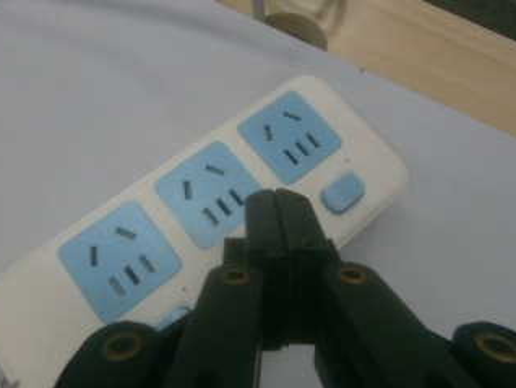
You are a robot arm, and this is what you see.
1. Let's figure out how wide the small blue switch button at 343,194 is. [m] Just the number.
0.012
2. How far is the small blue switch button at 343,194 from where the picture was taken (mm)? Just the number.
142
